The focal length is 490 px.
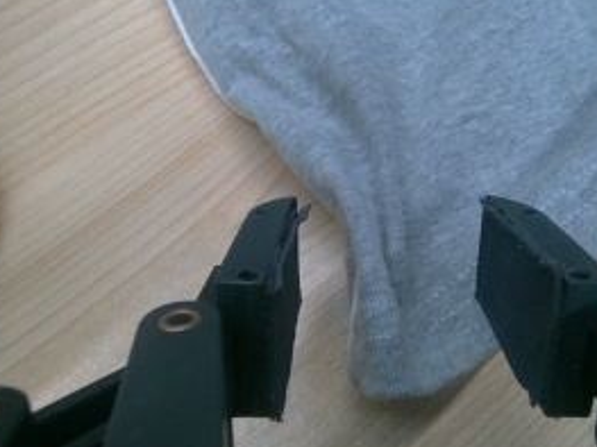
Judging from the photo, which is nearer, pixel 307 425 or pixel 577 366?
pixel 577 366

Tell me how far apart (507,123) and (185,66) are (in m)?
0.105

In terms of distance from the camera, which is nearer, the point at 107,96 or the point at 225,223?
the point at 225,223

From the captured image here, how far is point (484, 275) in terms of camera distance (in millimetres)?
94

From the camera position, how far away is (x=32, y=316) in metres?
0.137

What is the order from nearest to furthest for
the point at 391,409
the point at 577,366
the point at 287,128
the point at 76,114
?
the point at 577,366 → the point at 391,409 → the point at 287,128 → the point at 76,114

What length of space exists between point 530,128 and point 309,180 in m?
0.066

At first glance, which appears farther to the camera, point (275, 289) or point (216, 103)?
point (216, 103)

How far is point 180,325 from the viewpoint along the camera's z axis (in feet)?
0.226

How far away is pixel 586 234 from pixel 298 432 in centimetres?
8.3

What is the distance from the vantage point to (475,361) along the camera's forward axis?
116 millimetres

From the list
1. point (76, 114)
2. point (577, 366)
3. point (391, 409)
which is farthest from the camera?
point (76, 114)

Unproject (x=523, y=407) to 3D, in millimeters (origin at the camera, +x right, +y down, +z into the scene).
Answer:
(53, 43, 113)

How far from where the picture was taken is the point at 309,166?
13.2cm

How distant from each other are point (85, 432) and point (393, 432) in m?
0.072

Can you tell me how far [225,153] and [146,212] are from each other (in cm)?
2.9

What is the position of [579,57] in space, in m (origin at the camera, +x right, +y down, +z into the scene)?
(0.088, -0.052, 0.144)

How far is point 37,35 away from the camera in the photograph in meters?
0.180

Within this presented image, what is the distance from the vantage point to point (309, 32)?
14.9 centimetres

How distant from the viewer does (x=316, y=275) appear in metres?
0.132

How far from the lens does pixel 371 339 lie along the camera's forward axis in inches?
4.61

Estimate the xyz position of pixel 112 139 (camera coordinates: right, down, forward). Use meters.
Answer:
(-0.057, -0.026, 0.157)
